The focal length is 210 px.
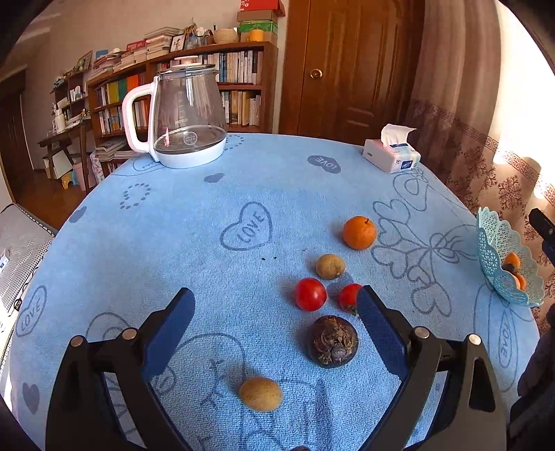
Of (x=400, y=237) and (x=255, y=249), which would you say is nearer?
(x=255, y=249)

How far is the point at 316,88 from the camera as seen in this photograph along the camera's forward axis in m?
1.108

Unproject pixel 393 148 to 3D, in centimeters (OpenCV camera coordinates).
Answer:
(25.9, -17.6, 39.4)

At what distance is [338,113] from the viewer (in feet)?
3.874

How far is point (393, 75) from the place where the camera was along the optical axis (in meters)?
0.920

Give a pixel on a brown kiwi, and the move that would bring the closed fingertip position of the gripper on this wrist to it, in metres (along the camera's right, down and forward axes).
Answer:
(260,394), offset (-0.009, 0.070, -0.026)

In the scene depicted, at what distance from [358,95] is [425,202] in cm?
110.2

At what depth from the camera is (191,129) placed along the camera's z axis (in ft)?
1.054

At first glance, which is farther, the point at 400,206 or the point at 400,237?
the point at 400,206

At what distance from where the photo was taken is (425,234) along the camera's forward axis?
26.5 centimetres

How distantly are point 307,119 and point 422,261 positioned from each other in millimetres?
1271

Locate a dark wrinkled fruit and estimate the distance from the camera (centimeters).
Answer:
(333,342), 13.6 centimeters

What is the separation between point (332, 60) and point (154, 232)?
4.447 ft

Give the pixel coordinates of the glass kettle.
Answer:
[184,115]

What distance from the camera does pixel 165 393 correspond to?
0.349 ft

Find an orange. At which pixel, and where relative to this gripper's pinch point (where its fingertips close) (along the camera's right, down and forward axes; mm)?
(359, 232), offset (92, -30, 91)

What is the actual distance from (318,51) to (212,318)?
1422mm

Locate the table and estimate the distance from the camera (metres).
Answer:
(215, 222), 0.251 metres

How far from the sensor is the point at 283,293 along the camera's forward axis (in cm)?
18.9

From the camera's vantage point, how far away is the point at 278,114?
1.264m

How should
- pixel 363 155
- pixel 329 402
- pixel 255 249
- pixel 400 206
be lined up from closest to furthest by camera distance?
pixel 329 402, pixel 255 249, pixel 400 206, pixel 363 155

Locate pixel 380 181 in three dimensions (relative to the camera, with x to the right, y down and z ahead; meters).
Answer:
(0.202, -0.092, 0.370)
